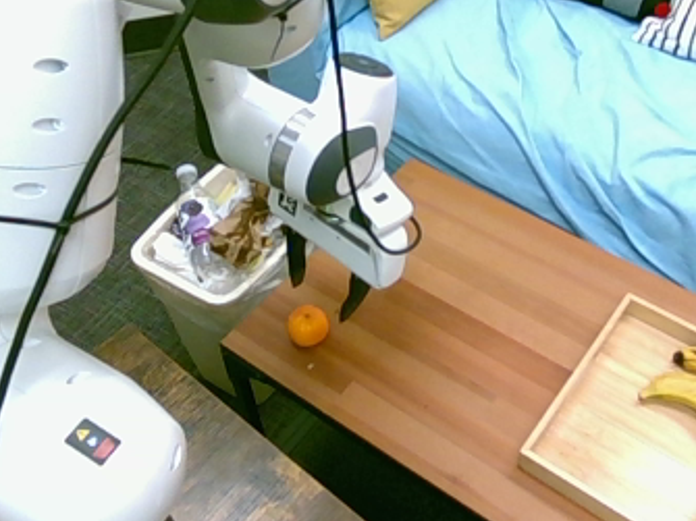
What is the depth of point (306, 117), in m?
0.85
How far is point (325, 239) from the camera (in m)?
1.02
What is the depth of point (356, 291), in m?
1.04
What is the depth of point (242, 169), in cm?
86.6
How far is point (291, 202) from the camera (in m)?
1.04
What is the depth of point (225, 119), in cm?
83.9
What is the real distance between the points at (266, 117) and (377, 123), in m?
0.12
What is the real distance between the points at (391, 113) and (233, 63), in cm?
27.6
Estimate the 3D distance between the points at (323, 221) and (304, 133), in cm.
20.1
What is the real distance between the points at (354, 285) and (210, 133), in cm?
28.3
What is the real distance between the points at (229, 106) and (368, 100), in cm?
14.3
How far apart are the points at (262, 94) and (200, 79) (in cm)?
9.9
